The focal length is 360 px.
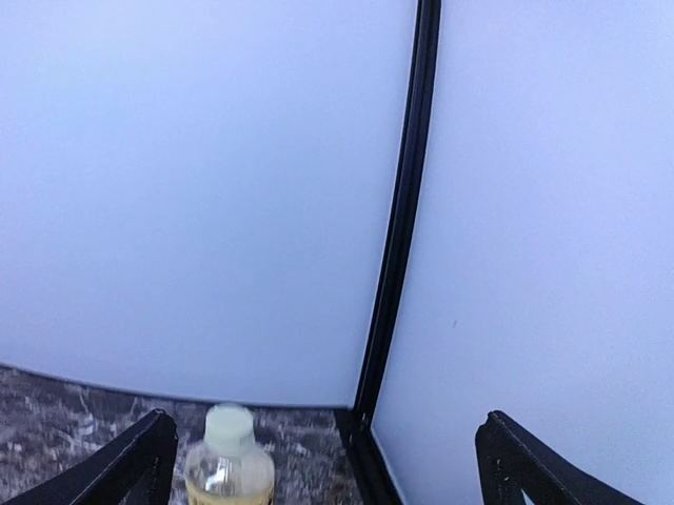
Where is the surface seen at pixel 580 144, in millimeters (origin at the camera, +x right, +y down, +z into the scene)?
(199, -86, 227)

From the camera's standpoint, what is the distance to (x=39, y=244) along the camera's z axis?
0.445 m

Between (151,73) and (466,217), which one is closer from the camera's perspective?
(466,217)

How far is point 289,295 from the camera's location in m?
0.541

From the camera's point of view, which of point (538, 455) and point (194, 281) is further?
point (194, 281)

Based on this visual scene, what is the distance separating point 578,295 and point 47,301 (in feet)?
2.259

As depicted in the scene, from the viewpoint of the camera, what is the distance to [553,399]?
0.745 ft

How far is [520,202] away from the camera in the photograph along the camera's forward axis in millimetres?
300

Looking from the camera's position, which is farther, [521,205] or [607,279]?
[521,205]

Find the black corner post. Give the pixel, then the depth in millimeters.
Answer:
(395, 263), 529 millimeters

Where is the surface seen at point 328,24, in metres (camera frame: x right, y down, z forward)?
(0.001, -0.336, 0.458)

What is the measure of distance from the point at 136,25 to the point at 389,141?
1.387ft

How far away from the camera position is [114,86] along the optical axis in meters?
0.421

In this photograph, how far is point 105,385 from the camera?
51.1 cm

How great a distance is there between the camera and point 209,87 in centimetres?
45.1

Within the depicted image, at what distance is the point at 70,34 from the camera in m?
0.383

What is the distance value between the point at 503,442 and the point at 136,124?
536 mm

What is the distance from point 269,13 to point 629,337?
1.829 feet
